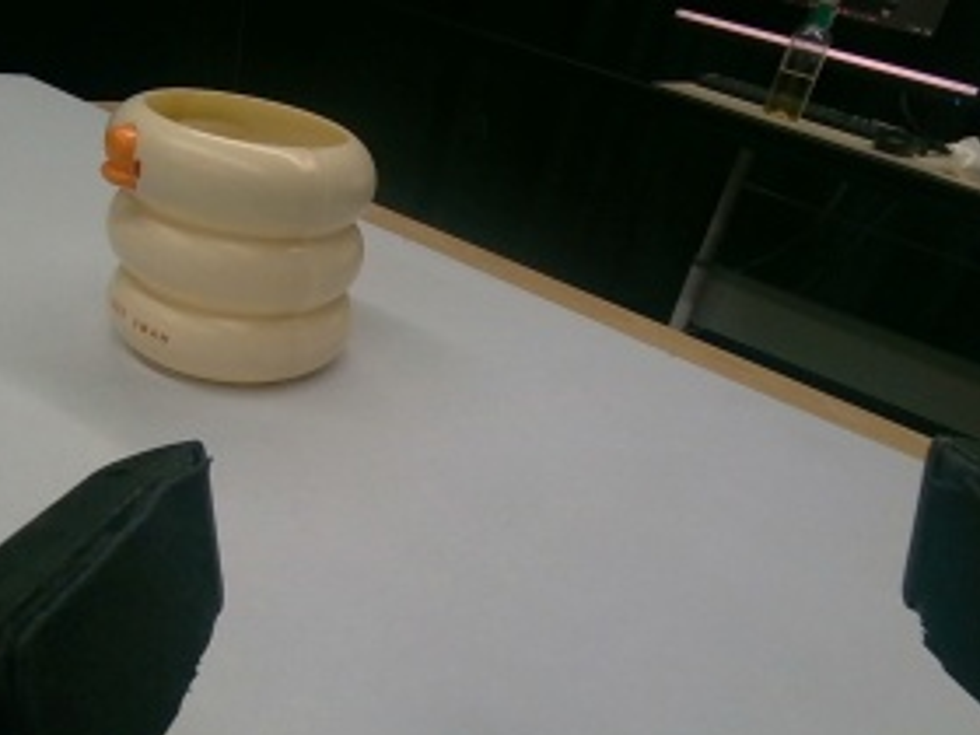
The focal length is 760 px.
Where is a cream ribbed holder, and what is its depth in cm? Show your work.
Position in the image: (246, 180)
Endpoints: (110, 219), (362, 258)
Apparent size = sqrt((362 - 110)**2 + (258 - 219)**2) = 255 px
Physical size ~ 9.7 cm
Depth = focal length * physical size / apparent size = 760 * 9.7 / 255 = 28.9 cm
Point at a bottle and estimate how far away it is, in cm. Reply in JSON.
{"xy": [803, 61], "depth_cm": 125.1}
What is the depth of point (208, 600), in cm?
8.6
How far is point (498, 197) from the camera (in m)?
1.96
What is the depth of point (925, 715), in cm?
25.5
